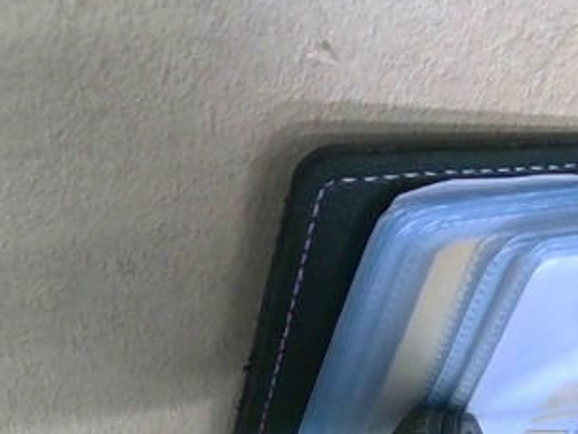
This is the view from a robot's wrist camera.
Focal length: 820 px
Camera-to-pixel (166, 40) range? Report lengths in cm. Roughly is fine.
=> 9 centimetres
what is distance between pixel (346, 391) and pixel (223, 147)
Report lengths in cm. Roughly is fine.
=> 5 centimetres
How far does pixel (346, 391) lie from the point of view of this shot? Report lengths in cm. Roughly is fine.
=> 13 centimetres
How far is it from pixel (69, 379) over to pixel (166, 40)? Report lengths in cm. Roughly is fine.
=> 6 centimetres
